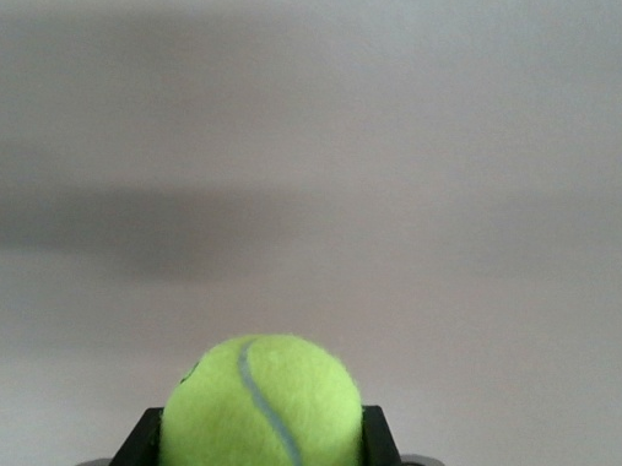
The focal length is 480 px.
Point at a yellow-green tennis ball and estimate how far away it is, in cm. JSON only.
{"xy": [263, 422], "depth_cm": 12.3}
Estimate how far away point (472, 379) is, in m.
0.410
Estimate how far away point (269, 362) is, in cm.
13.4
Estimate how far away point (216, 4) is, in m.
0.266
